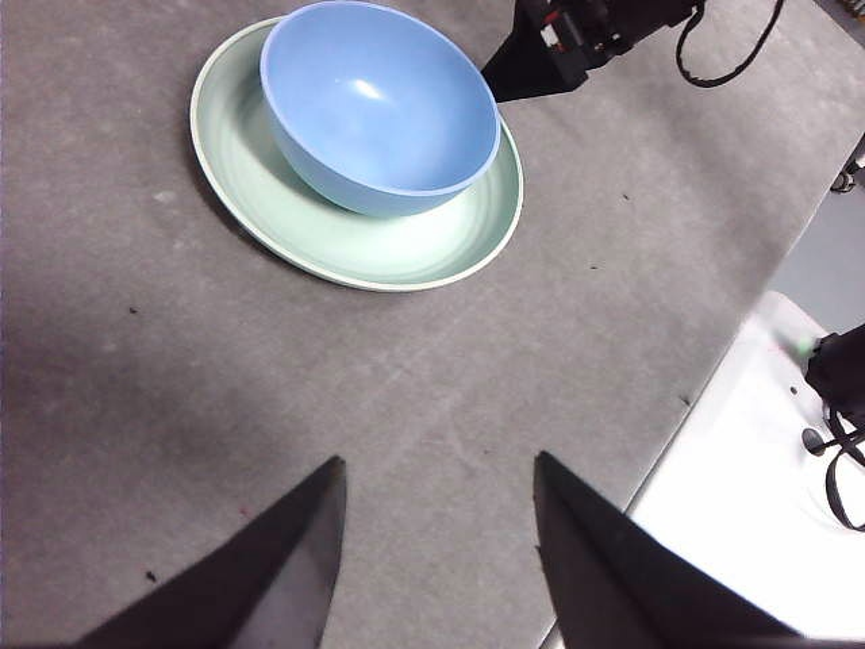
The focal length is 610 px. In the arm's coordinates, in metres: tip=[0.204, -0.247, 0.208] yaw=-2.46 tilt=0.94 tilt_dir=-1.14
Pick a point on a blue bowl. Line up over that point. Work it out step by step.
Blue bowl: pixel (385, 114)
Where the gripper would land: (313, 597)
Error right in the picture ≈ 0.014 m
Error up in the picture ≈ 0.289 m
Picture right, in the arm's axes = (cos(yaw), sin(yaw)) = (cos(-2.46), sin(-2.46)) = (-0.777, -0.630)
Picture up, in the arm's axes = (-sin(yaw), cos(yaw)) = (0.630, -0.777)
Move = error right × picture right + error up × picture up = 0.014 × (-0.777, -0.630) + 0.289 × (0.630, -0.777) = (0.171, -0.233) m
Target = tip + move = (0.204, -0.247) + (0.171, -0.233) = (0.375, -0.480) m
Length of the move = √(0.171² + (-0.233)²) = 0.289 m
Lined up before the move (within 0.02 m)? 0.289 ≥ 0.02, so no
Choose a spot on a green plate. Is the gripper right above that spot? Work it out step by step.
Green plate: pixel (430, 249)
Where the gripper would land: (313, 597)
Error right in the picture ≈ 0.049 m
Error up in the picture ≈ 0.197 m
Picture right, in the arm's axes = (cos(yaw), sin(yaw)) = (cos(-2.46), sin(-2.46)) = (-0.777, -0.630)
Picture up, in the arm's axes = (-sin(yaw), cos(yaw)) = (0.630, -0.777)
Move = error right × picture right + error up × picture up = 0.049 × (-0.777, -0.630) + 0.197 × (0.630, -0.777) = (0.086, -0.184) m
Target = tip + move = (0.204, -0.247) + (0.086, -0.184) = (0.290, -0.431) m
Length of the move = √(0.086² + (-0.184)²) = 0.203 m
Lined up (within 0.02 m)? 0.203 ≥ 0.02, so no
